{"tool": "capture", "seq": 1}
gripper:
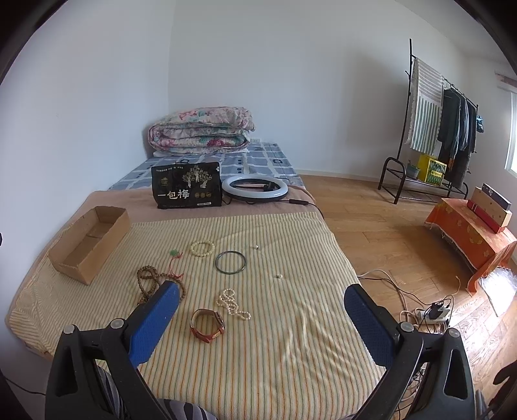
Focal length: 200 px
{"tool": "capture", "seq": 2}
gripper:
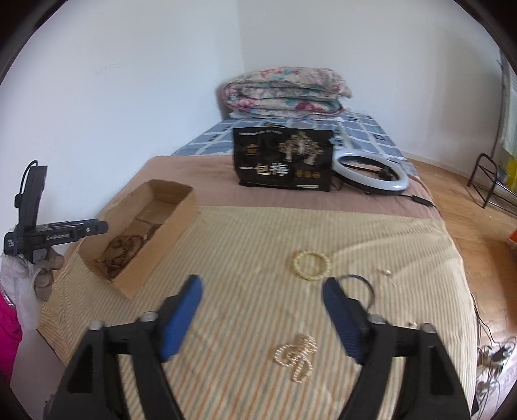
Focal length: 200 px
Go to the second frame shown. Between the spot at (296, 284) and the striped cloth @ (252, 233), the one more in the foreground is the spot at (296, 284).
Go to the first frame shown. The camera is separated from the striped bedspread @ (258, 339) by 11 in.
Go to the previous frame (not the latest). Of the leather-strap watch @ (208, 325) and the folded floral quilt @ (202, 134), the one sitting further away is the folded floral quilt.
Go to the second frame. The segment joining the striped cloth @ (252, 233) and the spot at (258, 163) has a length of 7 in.
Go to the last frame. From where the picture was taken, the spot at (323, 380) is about 7 in away.
